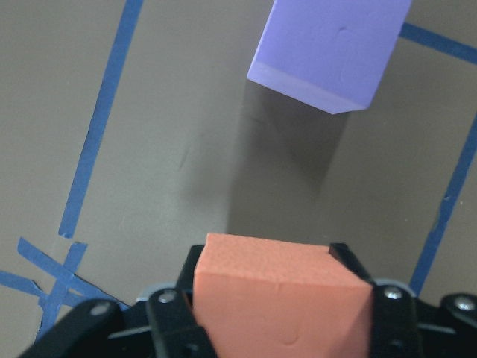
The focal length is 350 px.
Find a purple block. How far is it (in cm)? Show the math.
Location: (329, 46)
Edges: (269, 17), (386, 63)
Size in pixels = √((386 - 269)² + (63 - 17)²) = 126 px
Real size ≈ 6.2 cm
Depth = focal length × real size / size in pixels = 350 × 6.2 / 126 = 17.2 cm
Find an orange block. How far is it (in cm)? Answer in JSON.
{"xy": [279, 294], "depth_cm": 11.5}
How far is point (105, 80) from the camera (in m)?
0.23
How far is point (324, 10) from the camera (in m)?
0.17
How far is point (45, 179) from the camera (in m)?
0.23
